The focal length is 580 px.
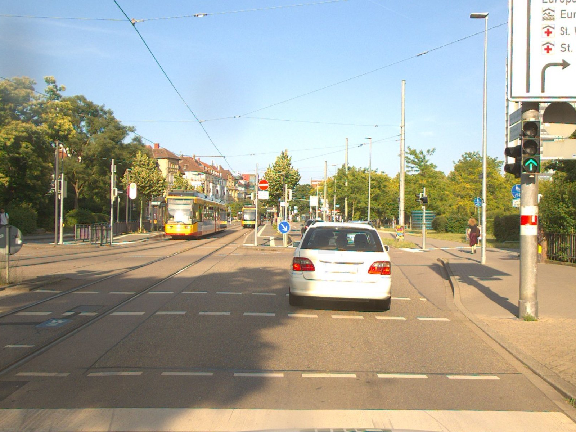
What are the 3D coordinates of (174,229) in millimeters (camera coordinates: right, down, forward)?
(-7841, 860, 40804)

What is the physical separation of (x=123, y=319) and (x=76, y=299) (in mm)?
2639

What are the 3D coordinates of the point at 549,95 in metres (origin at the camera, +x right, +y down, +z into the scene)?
(4.13, -1.82, 9.02)

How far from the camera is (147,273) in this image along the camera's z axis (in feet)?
52.3

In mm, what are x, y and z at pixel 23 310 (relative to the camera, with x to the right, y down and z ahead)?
(-4247, 1450, 9581)

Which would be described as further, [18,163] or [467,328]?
[18,163]

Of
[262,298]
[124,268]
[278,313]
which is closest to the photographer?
[278,313]

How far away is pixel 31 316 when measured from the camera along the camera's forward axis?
9003mm

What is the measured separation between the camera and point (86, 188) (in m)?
68.2

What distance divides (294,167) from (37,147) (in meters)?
21.3

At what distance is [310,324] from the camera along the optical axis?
850cm

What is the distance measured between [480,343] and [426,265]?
1455 centimetres

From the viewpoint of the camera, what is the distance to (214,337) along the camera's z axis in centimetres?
737

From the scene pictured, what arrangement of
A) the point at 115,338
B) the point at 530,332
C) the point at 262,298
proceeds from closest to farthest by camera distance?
the point at 115,338
the point at 530,332
the point at 262,298

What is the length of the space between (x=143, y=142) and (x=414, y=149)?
3247 centimetres

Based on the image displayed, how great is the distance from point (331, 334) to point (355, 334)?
34 cm

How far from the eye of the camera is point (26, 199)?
154 ft

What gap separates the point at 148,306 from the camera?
9.97 meters

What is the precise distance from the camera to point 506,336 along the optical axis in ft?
25.6

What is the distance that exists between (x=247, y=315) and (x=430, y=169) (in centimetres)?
5339

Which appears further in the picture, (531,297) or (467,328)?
(531,297)

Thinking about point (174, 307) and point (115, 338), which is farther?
point (174, 307)

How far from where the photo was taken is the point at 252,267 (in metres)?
18.2
